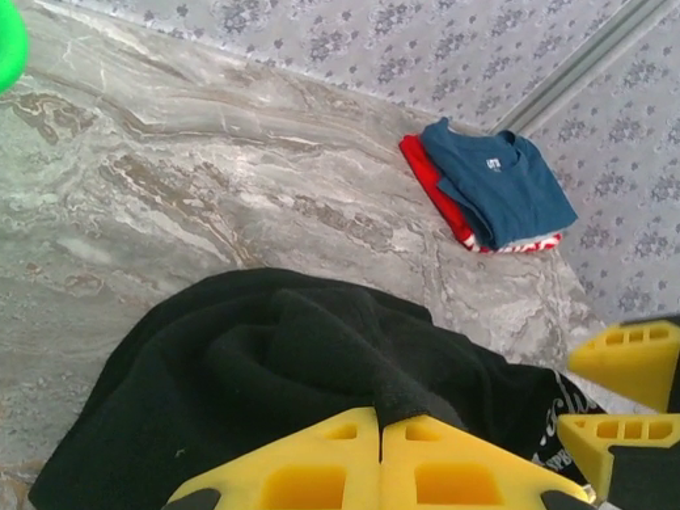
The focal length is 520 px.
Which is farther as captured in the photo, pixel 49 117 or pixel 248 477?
pixel 49 117

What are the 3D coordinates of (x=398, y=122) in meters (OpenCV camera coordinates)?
(0.082, -0.182, 0.700)

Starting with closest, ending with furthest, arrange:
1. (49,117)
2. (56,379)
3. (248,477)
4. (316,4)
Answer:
(248,477) < (56,379) < (49,117) < (316,4)

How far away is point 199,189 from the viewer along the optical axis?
0.43 meters

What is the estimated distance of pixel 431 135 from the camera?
62.6cm

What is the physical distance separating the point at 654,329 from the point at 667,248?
1.778 feet

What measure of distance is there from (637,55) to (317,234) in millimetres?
622

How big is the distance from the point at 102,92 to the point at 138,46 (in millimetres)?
82

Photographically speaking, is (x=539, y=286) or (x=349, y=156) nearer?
(x=349, y=156)

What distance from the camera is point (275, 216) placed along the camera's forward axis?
463 mm

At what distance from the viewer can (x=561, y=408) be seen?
0.28m

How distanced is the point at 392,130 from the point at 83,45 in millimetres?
370

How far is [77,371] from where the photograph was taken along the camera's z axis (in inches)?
11.89

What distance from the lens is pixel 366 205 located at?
0.55 metres

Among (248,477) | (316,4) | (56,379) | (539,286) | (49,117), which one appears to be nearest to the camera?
(248,477)

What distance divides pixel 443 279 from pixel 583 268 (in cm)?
38.7

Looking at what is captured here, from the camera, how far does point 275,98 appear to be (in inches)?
22.18

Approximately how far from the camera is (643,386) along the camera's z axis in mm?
283

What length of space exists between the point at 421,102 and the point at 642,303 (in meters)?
0.45

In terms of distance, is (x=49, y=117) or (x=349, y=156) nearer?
(x=49, y=117)

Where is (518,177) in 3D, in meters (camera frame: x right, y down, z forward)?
(0.243, -0.105, 0.684)

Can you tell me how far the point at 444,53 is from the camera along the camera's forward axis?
707 millimetres

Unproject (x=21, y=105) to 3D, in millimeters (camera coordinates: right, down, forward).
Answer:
(-228, -107, 378)
